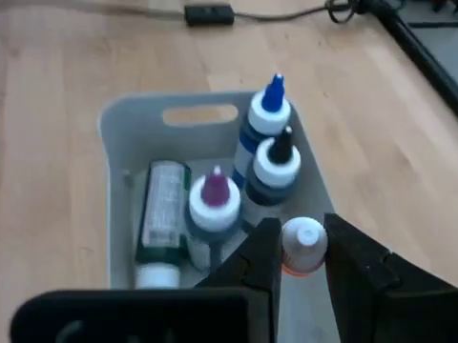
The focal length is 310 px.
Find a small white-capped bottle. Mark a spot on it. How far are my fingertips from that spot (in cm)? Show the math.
Where the fingertips would meet: at (301, 226), depth ~ 10.9 cm
Small white-capped bottle: at (304, 234), depth ~ 10.3 cm
Ahead = object depth - fingertip depth = 10.3 - 10.9 = -0.6 cm
Right of the fingertips ~ 0.0 cm
Down from the fingertips ~ 0.2 cm
Straight-line distance = sqrt(ahead**2 + right**2 + down**2) = sqrt((-0.6)**2 + 0.0**2 + 0.2**2) = 0.6 cm
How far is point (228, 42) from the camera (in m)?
0.386
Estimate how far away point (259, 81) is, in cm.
36.0
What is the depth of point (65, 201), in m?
0.243
